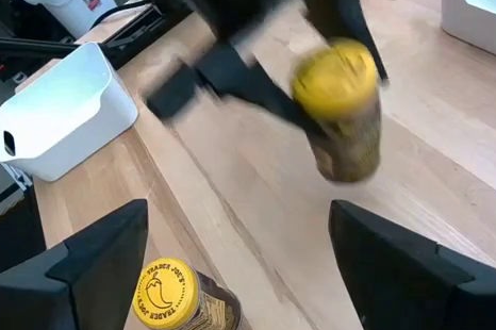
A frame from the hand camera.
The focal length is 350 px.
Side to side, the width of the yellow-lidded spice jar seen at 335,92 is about 4.0 centimetres.
